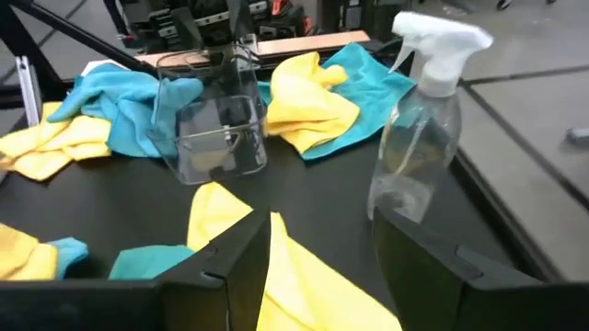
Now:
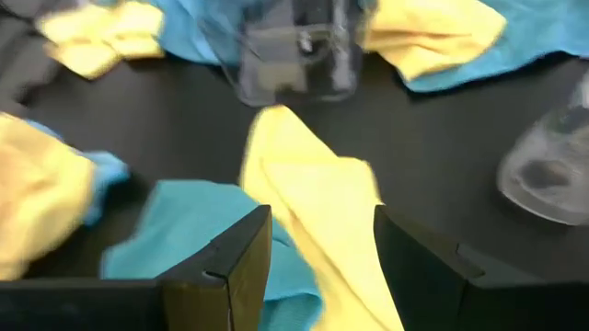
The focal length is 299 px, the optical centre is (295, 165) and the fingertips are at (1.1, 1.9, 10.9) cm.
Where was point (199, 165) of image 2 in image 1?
[150, 236]
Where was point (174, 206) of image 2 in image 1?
[135, 268]
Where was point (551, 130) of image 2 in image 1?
[386, 172]
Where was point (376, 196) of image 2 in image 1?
[288, 236]
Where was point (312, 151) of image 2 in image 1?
[238, 211]
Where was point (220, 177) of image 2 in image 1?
[170, 242]
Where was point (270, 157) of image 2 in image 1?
[206, 221]
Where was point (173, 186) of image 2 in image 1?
[133, 252]
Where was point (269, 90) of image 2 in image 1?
[203, 172]
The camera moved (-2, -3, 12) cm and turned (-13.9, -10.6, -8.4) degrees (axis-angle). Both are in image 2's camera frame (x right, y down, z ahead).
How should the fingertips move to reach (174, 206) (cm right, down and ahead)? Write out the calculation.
Match in image 1: (135, 268)
Lens distortion: small
With the camera's turn undone = (135, 268) rotated by (13.9, 10.6, 8.4) degrees = (199, 170)
Disparity in y = 170 − 206 = -36 px
Pixels from centre = 170 − 165 = 5 px
Depth = (focal length × move down − pixels from centre × move ahead) / disparity = (299 × (-3) − 5 × 12) / (-36) = (-897 − 60) / (-36) = -957 / (-36) = 26.6 cm
Right of the camera = (x − centre x) × depth / focal length = (174 − 295) × 26.6 / 299 = -10.8 cm
Down from the camera = (y − centre y) × depth / focal length = (206 − 165) × 26.6 / 299 = 3.6 cm
From the fingertips = (right, down, depth) − fingertips = (-10.8, 3.6, 26.6) − (1.1, 1.9, 10.9) = (-11.9, 1.7, 15.7) cm
Is that point where the fingertips would close? no
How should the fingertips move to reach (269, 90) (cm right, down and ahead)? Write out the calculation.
Match in image 1: (203, 172)
Lens distortion: small
With the camera's turn undone = (203, 172) rotated by (13.9, 10.6, 8.4) degrees = (265, 90)
Disparity in x = 265 − 269 = -4 px, too small to triangulate
Depth by eye ≈ 34.5 cm
Right of the camera = (x − centre x) × depth / focal length = (269 − 295) × 34.5 / 299 = -3.0 cm
Down from the camera = (y − centre y) × depth / focal length = (90 − 165) × 34.5 / 299 = -8.7 cm
From the fingertips = (right, down, depth) − fingertips = (-3.0, -8.7, 34.5) − (1.1, 1.9, 10.9) = (-4.1, -10.6, 23.6) cm
Is that point where the fingertips would close? no
